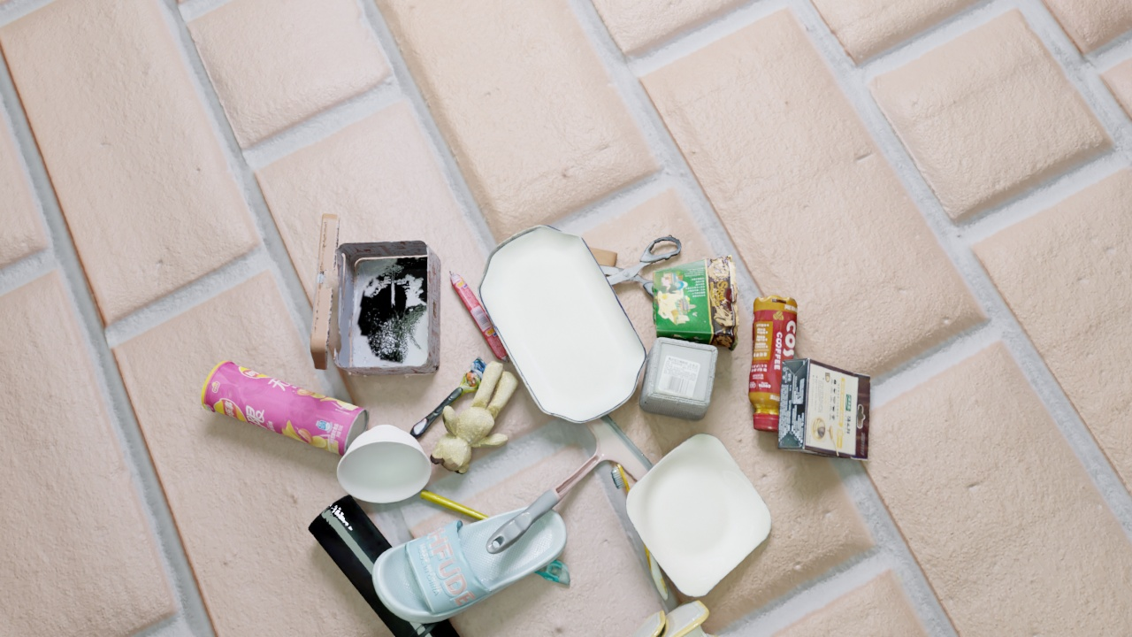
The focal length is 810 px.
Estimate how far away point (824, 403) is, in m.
1.004
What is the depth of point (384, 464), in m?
1.030
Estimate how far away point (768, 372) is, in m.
1.034
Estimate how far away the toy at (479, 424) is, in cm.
107.3
